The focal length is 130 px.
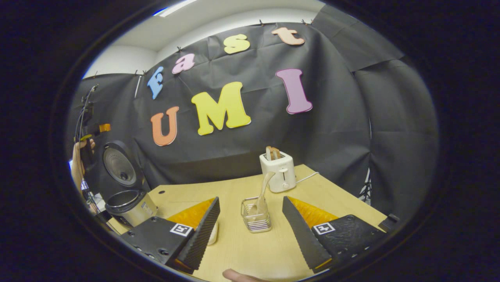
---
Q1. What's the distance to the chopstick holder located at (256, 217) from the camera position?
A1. 295 millimeters

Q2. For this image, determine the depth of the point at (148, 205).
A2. 359 millimeters

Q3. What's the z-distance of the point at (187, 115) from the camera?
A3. 747 millimeters

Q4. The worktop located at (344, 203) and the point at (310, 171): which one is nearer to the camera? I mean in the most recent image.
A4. The worktop located at (344, 203)

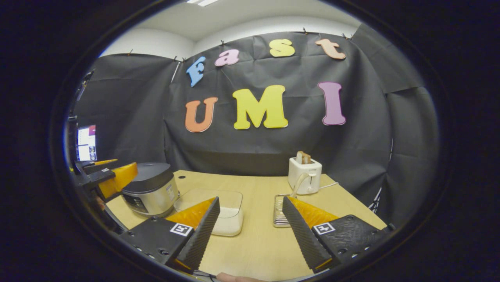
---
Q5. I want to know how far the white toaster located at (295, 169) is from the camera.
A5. 562 millimeters

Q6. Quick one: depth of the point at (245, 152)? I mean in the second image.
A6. 836 millimeters

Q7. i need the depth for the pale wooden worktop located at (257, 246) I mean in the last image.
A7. 248 millimeters

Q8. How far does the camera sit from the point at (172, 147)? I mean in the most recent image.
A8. 1014 millimeters

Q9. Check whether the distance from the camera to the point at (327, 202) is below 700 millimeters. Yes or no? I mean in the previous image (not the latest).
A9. Yes

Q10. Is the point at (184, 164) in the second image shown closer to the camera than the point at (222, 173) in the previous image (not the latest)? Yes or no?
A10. No

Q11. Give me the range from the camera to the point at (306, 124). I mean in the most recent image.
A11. 687 millimeters

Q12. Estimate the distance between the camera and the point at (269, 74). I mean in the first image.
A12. 625 millimeters

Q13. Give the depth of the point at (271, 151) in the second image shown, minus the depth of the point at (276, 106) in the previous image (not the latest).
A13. 116 millimeters

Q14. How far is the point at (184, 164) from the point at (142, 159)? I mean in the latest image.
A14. 413 millimeters

